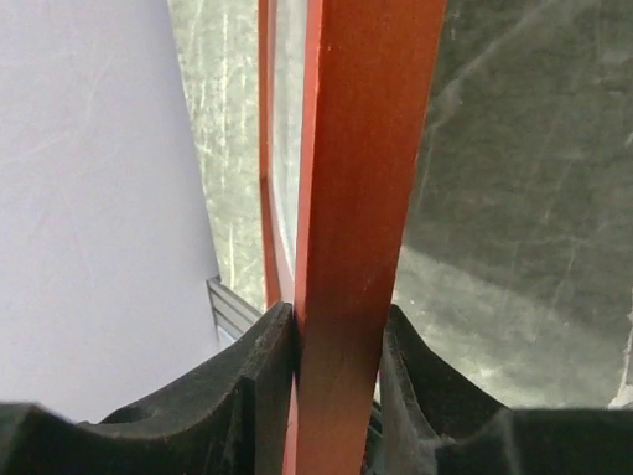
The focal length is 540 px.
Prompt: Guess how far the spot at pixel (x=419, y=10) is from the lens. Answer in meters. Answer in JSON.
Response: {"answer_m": 0.093}

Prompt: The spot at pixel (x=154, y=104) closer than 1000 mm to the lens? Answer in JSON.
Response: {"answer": true}

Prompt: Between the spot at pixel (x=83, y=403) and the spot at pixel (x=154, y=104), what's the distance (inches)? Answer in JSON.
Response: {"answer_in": 14.5}

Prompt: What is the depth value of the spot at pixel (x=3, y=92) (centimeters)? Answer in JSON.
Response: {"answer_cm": 54.2}

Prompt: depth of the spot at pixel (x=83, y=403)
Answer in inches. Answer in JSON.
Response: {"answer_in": 26.4}

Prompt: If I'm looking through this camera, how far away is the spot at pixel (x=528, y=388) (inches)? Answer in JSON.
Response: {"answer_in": 12.0}

